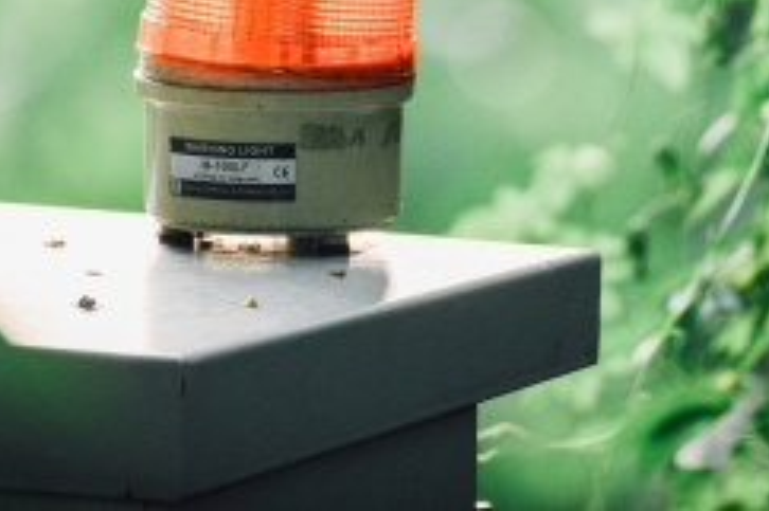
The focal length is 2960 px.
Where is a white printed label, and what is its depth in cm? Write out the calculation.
Position in the image: (233, 169)
Edges: (173, 166), (293, 172)
Apparent size = sqrt((293 - 173)^2 + (172 - 166)^2) = 120 px
Physical size ≈ 4.5 cm
Distance from the camera = focal length * physical size / apparent size = 2960 * 4.5 / 120 = 111.0 cm
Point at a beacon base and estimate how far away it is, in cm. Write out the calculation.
Position in the image: (271, 160)
Edges: (147, 160), (398, 163)
Apparent size = sqrt((398 - 147)^2 + (163 - 160)^2) = 251 px
Physical size ≈ 9.3 cm
Distance from the camera = focal length * physical size / apparent size = 2960 * 9.3 / 251 = 109.7 cm
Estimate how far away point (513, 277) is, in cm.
106.3
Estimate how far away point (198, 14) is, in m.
1.106
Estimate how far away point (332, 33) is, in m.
1.108
